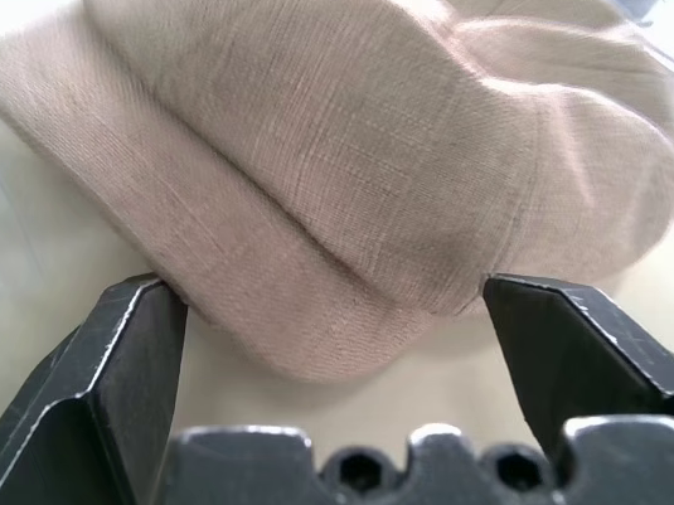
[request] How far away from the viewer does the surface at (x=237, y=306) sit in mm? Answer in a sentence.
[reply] The camera is separated from the surface at (x=237, y=306) by 92 mm.
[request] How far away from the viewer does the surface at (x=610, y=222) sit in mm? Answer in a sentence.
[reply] The camera is separated from the surface at (x=610, y=222) by 124 mm.
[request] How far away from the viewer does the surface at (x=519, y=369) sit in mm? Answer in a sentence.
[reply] The camera is separated from the surface at (x=519, y=369) by 91 mm.
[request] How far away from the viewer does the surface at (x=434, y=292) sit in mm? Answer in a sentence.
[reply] The camera is separated from the surface at (x=434, y=292) by 104 mm.
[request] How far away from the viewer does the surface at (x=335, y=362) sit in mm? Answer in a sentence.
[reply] The camera is separated from the surface at (x=335, y=362) by 106 mm.
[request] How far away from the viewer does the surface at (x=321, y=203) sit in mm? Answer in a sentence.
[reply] The camera is separated from the surface at (x=321, y=203) by 98 mm.
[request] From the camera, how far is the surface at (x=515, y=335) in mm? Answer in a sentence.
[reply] The depth of the surface at (x=515, y=335) is 91 mm.
